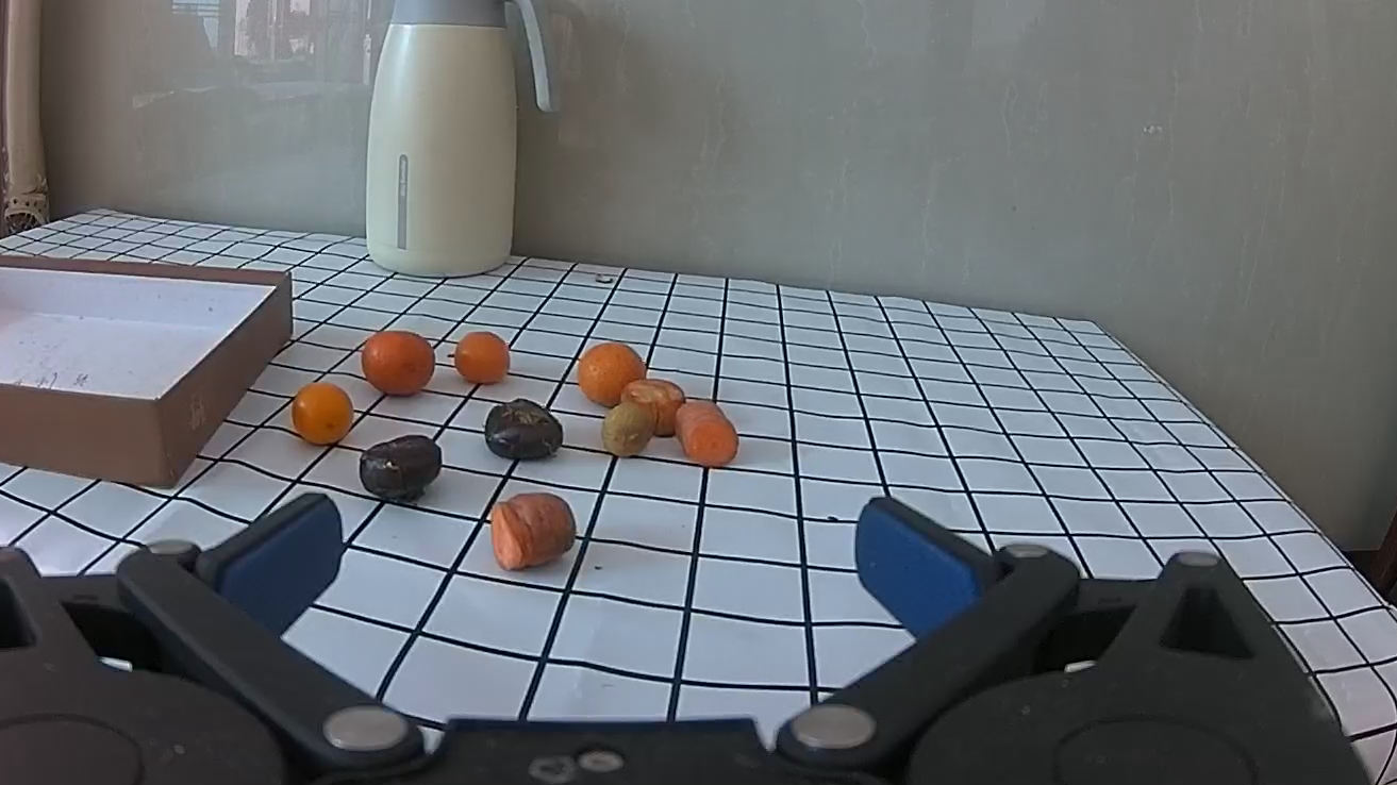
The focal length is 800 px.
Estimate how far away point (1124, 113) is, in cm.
64.2
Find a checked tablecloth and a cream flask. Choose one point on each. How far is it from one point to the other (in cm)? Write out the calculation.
Checked tablecloth: at (834, 399), depth ≈ 50.0 cm
Cream flask: at (439, 134), depth ≈ 64.3 cm
Difference in the image plane ≈ 35.3 cm
Depth difference = 64.3 - 50.0 = 14.3 cm
Distance = sqrt(difference in the image plane^2 + depth difference^2) = sqrt(35.3^2 + 14.3^2) = 38.1 cm
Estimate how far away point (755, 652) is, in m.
0.271
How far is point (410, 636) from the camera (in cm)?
26.7
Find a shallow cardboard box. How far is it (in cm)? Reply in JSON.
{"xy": [195, 411], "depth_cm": 36.2}
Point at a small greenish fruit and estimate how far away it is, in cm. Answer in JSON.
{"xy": [624, 428], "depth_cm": 40.6}
